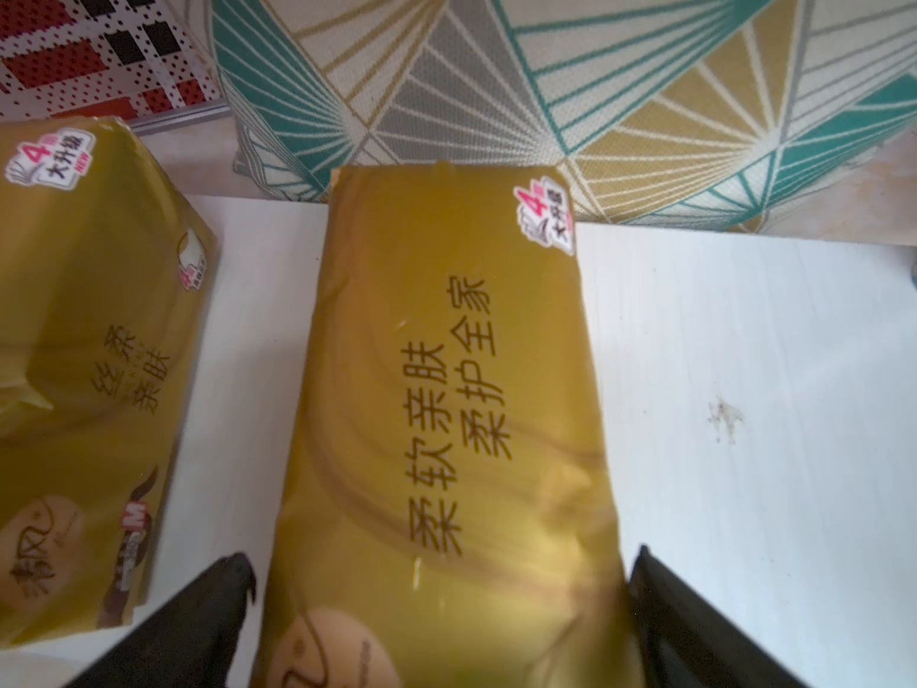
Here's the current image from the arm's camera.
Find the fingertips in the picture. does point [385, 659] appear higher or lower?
lower

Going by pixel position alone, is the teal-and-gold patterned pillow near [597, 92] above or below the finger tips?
above

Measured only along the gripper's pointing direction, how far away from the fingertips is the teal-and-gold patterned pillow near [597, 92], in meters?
roughly 0.091 meters

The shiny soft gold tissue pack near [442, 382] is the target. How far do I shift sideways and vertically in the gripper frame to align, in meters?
0.002 meters to the right, 0.043 meters up

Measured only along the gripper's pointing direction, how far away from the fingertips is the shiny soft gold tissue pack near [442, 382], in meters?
roughly 0.013 meters

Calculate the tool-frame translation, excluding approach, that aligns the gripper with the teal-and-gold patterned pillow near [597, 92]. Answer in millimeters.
54 millimeters to the right, 100 millimeters up

